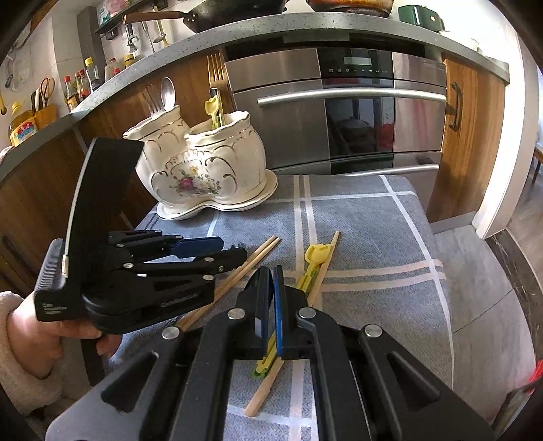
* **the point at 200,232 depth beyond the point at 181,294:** 162 mm
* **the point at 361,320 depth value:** 144 mm
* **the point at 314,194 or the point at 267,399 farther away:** The point at 314,194
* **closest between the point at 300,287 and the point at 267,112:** The point at 300,287
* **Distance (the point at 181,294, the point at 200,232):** 169 mm
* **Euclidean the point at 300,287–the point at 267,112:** 399 mm
